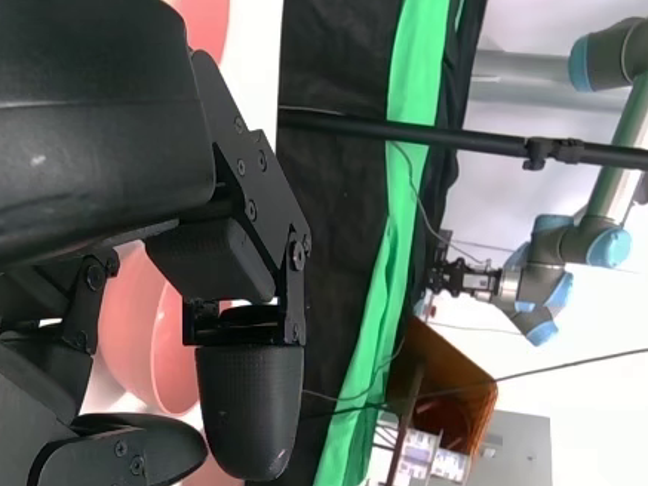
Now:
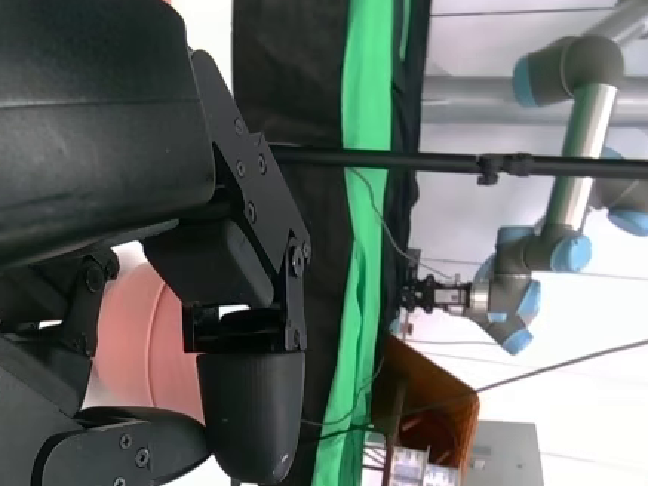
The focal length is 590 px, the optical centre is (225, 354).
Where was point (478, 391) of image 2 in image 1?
[497, 381]
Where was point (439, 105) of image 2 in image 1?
[489, 82]
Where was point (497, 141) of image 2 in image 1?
[545, 124]
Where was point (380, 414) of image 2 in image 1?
[396, 394]
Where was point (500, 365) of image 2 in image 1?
[522, 355]
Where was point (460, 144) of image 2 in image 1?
[506, 124]
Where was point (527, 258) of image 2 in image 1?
[562, 249]
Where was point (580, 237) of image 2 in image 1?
[620, 232]
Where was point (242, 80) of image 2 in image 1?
[290, 41]
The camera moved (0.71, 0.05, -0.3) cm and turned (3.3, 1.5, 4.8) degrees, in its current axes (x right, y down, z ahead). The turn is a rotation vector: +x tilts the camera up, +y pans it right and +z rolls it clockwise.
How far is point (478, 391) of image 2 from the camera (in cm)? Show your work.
In image 1: (497, 381)
Lens distortion: small
Corrected for the turn = (497, 381) rotated by (-3.3, -1.5, -4.8) degrees = (482, 393)
Disparity in x = 482 - 478 = 4 px, too small to triangulate
Estimated depth: about 108.5 cm
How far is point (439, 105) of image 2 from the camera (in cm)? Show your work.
In image 1: (489, 82)
Lens distortion: small
Corrected for the turn = (489, 82) rotated by (-3.3, -1.5, -4.8) degrees = (443, 105)
Disparity in x = 443 - 439 = 4 px, too small to triangulate
Estimated depth: about 156.9 cm
